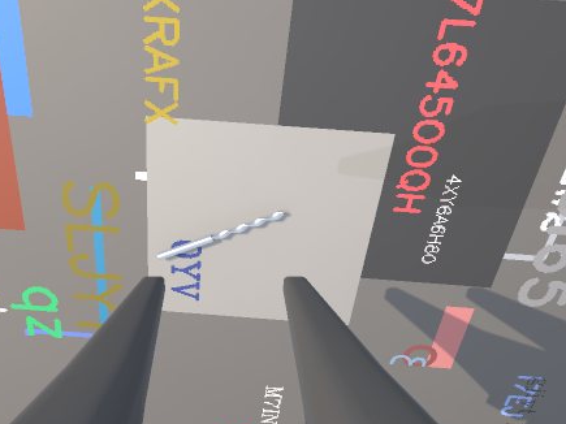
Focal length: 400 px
Operator: What's the distance from my viewpoint to the point at 514,384?
A. 24 cm
B. 81 cm
C. 36 cm
D. 54 cm
Robot: A
Operator: the depth at the point at 543,116?
A. 35 cm
B. 75 cm
C. 16 cm
Robot: C
Operator: the depth at the point at 12,288?
A. 39 cm
B. 18 cm
Robot: B
Operator: 14 cm: is the point at 107,268 farther than that from the camera?
A. Yes
B. No
Robot: A
